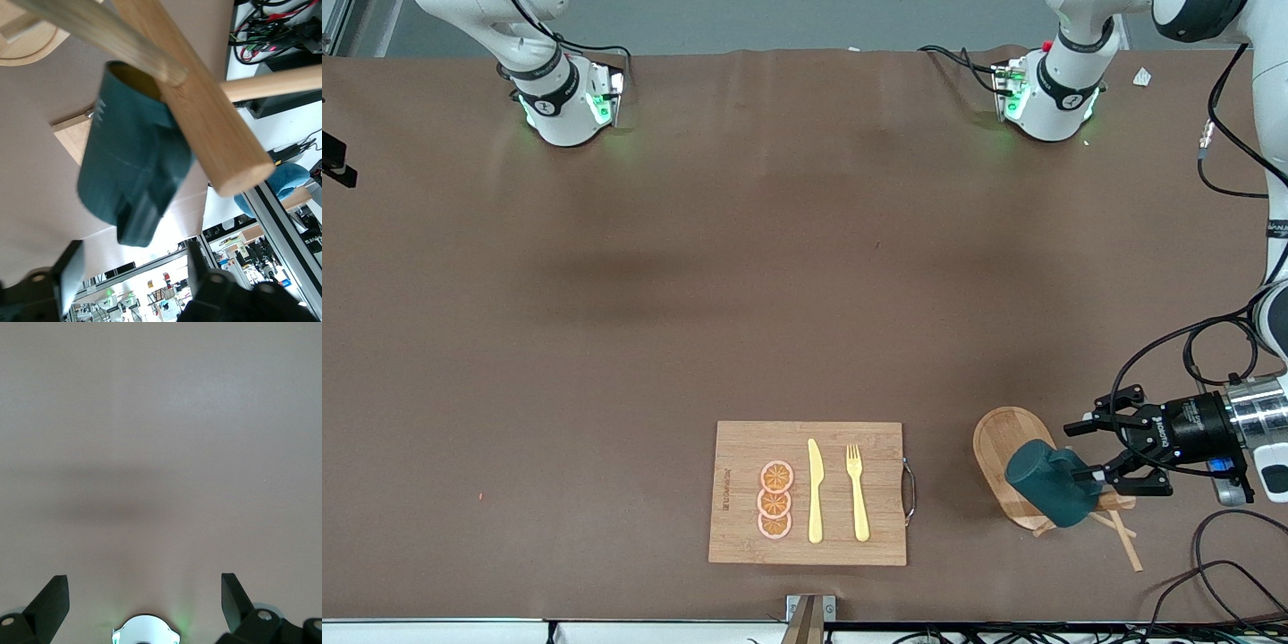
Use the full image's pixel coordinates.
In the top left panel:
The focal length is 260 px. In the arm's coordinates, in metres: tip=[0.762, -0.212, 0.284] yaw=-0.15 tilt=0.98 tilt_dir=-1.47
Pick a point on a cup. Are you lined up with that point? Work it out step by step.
Cup: at (133, 168)
Spot straight below the gripper: (53, 26)
Offset right in the image ~ 0.016 m
Offset up in the image ~ 0.058 m (measured parallel to the ground, though from here the point appears below the landing spot)
Image right, in the arm's axes = (cos(yaw), sin(yaw)) = (cos(-0.15), sin(-0.15)) = (0.989, -0.149)
Image up, in the arm's axes = (-sin(yaw), cos(yaw)) = (0.149, 0.989)
Move = offset right * image right + offset up * image up = 0.016 * (0.989, -0.149) + 0.058 * (0.149, 0.989) = (0.024, 0.055) m
Goal = tip + move = (0.762, -0.212) + (0.024, 0.055) = (0.786, -0.157) m
Distance to move = sqrt(0.024**2 + 0.055**2) = 0.060 m
Lined up (within 0.02 m)? 0.060 >= 0.02, so no
